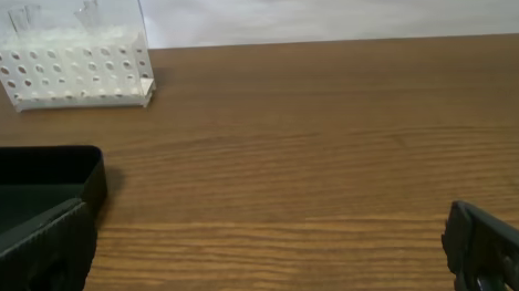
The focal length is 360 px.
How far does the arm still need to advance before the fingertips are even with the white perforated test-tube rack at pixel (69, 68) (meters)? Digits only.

0.340

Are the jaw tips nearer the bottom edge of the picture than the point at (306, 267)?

no

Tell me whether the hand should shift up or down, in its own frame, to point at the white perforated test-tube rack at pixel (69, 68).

down

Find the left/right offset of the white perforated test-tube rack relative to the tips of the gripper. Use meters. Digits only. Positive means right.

-0.253

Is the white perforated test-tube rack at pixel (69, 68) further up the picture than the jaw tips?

yes

